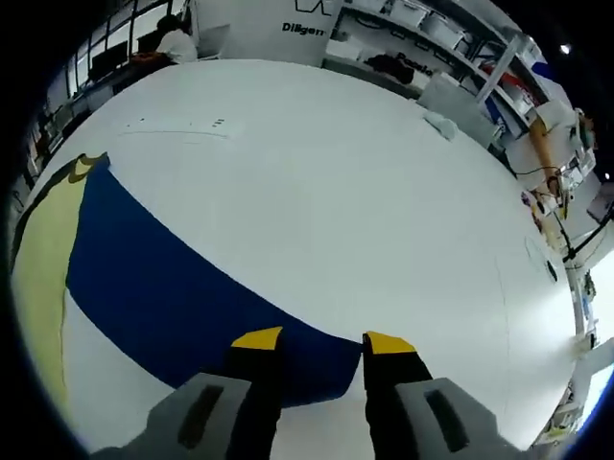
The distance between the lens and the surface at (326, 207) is 8.1 inches.
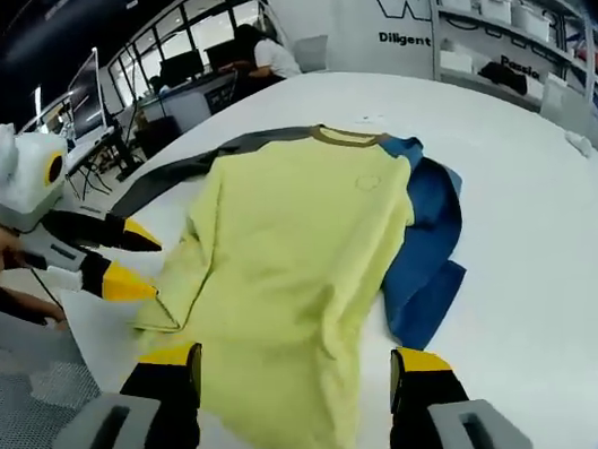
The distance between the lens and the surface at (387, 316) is 6.3 inches.
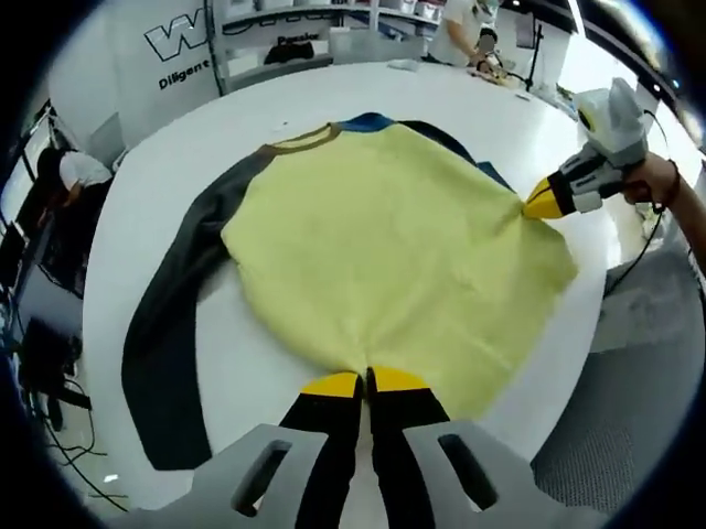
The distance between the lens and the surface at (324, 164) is 11.3 inches.
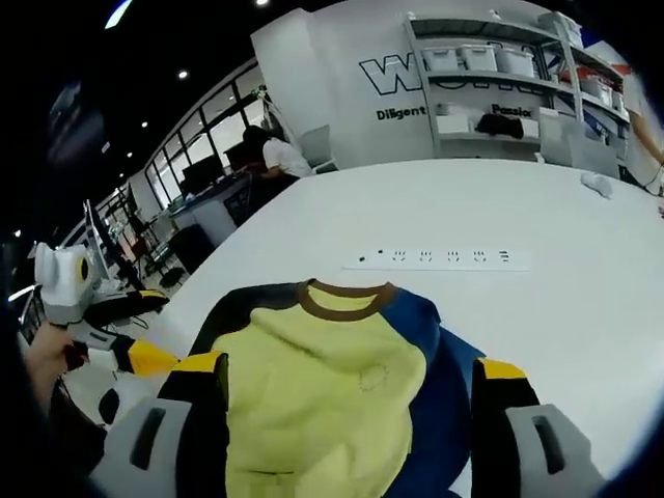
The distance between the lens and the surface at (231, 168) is 121.0 inches.
